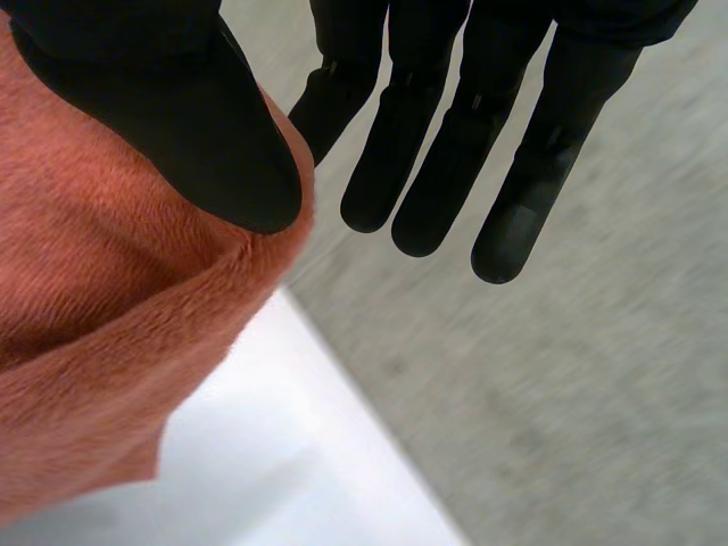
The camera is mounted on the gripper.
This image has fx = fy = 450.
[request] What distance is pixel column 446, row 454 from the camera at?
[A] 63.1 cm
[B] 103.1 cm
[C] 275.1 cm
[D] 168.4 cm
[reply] [A]
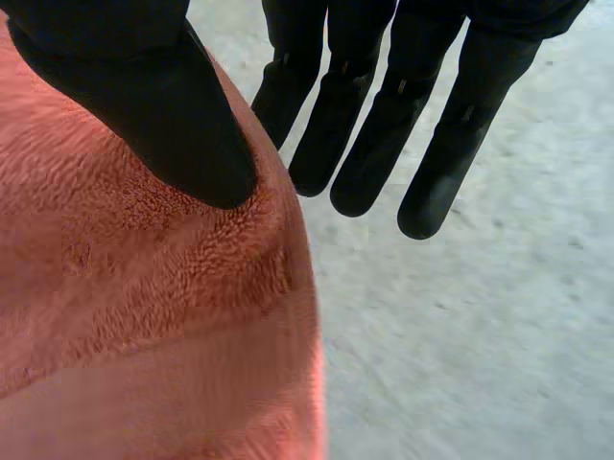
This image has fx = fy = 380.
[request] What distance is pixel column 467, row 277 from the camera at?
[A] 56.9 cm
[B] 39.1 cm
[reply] [A]
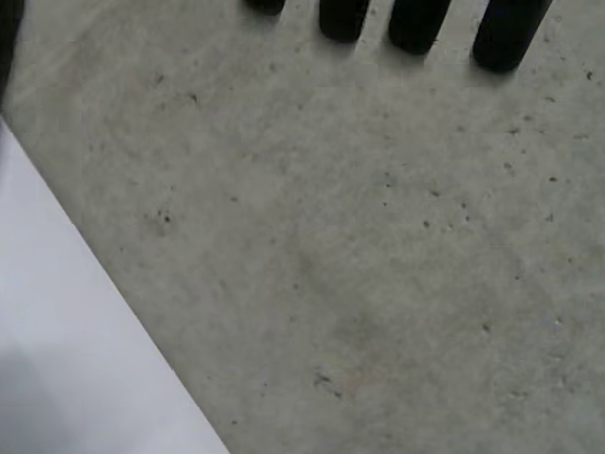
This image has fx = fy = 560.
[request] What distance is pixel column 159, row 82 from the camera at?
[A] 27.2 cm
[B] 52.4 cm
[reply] [B]
